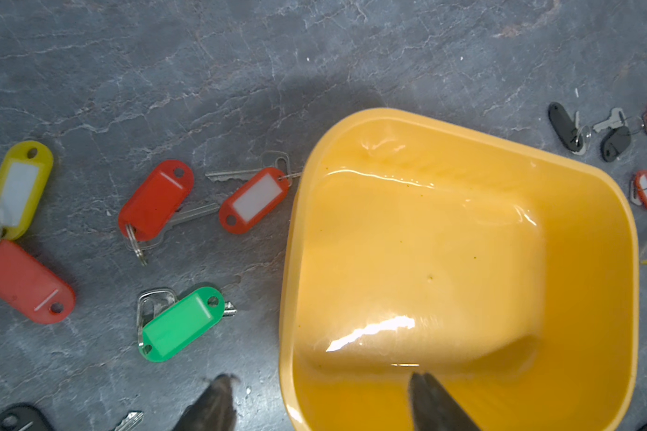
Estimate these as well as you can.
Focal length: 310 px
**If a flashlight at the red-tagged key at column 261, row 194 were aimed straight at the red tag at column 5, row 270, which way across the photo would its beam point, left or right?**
Left.

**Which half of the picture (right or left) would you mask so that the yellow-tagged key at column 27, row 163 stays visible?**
Right.

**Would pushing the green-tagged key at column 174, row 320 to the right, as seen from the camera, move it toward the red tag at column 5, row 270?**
No.

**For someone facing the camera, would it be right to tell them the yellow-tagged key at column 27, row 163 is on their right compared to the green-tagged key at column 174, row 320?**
Yes.

